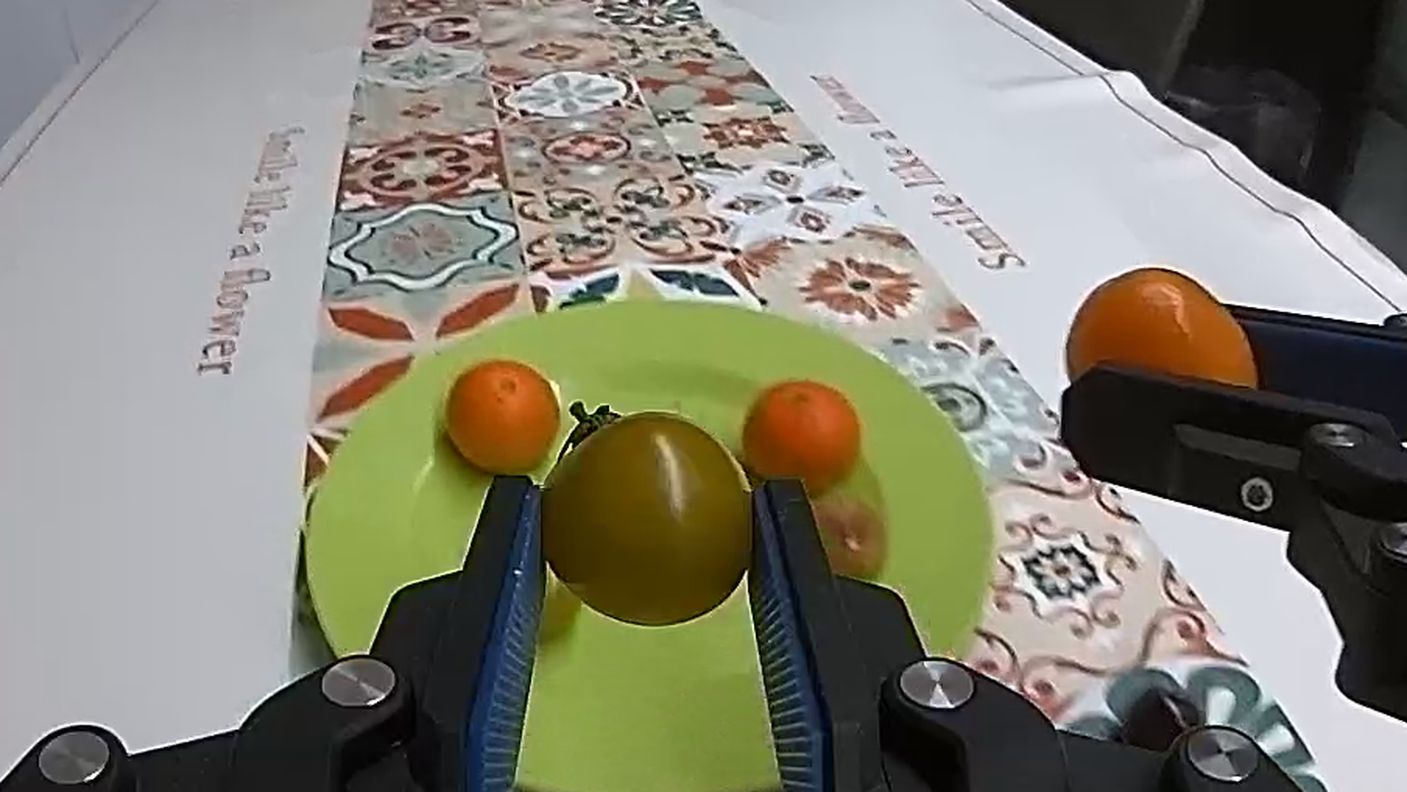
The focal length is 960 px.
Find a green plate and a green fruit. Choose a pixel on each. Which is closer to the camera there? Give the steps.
Green plate: at (634, 717), depth ≈ 23.7 cm
Green fruit: at (642, 507), depth ≈ 11.4 cm
Depths: 11.4 < 23.7
Closer to the camera: green fruit
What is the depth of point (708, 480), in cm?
11.8
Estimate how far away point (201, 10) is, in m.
0.917
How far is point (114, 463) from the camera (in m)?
0.336
